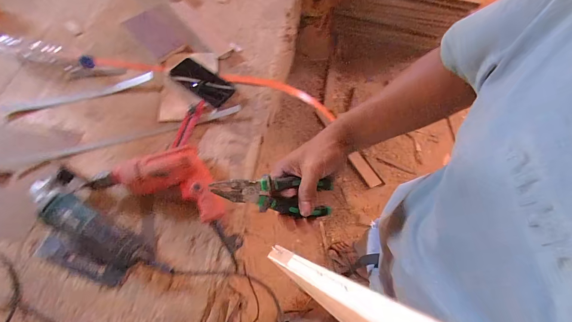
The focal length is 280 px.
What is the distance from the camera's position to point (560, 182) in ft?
0.569

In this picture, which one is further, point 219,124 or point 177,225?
point 219,124

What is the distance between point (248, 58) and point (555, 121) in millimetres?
684

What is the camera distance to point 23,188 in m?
0.586

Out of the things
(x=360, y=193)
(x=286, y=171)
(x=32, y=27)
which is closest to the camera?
(x=286, y=171)

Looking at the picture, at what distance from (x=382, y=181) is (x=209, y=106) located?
1123 mm

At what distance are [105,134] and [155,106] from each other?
127 mm

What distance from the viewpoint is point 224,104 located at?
683 mm

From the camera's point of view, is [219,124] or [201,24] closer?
[219,124]

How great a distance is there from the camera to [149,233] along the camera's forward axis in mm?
555

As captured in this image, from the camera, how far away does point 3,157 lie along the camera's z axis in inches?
24.36

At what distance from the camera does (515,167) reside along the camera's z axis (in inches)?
7.81

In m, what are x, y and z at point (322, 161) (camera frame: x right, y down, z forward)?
(0.047, 0.000, 0.371)

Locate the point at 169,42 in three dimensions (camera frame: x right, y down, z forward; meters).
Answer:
(-0.315, -0.319, 0.766)

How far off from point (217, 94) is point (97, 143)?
290 millimetres

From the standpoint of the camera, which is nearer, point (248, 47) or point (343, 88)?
point (248, 47)

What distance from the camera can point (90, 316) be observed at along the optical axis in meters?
0.493

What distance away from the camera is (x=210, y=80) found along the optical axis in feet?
2.311

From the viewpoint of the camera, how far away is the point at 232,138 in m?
0.653

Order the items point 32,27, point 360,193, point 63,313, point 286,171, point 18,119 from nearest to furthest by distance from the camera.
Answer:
point 286,171, point 63,313, point 18,119, point 32,27, point 360,193

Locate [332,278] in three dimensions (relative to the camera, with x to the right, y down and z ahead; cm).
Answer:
(3.7, 9.3, 22.5)

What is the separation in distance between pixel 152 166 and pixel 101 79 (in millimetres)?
338

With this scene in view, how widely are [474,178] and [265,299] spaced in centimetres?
112.9
